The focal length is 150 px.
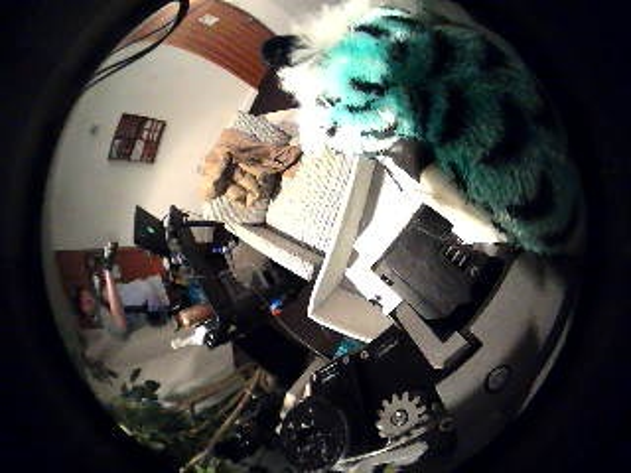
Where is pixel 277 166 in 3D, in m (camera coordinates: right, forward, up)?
(-0.190, 0.734, 0.350)

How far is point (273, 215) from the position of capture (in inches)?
35.49

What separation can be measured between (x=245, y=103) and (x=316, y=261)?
2.480 m

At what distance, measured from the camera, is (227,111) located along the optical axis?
4.886ft

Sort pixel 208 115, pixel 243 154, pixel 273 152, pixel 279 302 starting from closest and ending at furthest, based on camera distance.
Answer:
pixel 243 154 → pixel 273 152 → pixel 279 302 → pixel 208 115

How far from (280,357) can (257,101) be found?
3188 mm

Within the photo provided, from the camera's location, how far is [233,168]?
648 millimetres

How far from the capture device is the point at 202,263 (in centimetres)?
69.6

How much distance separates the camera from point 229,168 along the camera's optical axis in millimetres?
619

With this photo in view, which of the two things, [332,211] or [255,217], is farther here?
[255,217]

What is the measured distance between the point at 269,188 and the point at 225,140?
0.362 metres

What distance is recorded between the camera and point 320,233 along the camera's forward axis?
0.748 meters

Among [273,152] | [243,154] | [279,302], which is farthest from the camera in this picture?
[279,302]

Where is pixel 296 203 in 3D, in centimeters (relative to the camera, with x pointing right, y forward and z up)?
(-9.0, 81.5, 16.0)

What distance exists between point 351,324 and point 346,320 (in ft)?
0.041

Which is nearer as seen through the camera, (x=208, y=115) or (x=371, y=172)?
(x=371, y=172)

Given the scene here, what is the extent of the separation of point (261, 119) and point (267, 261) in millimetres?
881

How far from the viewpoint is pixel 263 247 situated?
0.747 metres

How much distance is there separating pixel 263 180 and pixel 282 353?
147.3cm

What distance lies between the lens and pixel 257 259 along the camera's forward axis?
39.38 inches

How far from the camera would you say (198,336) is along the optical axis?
1.566 ft

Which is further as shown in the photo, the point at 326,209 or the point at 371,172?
the point at 326,209

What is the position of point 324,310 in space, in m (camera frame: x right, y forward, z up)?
(0.020, 0.243, -0.137)
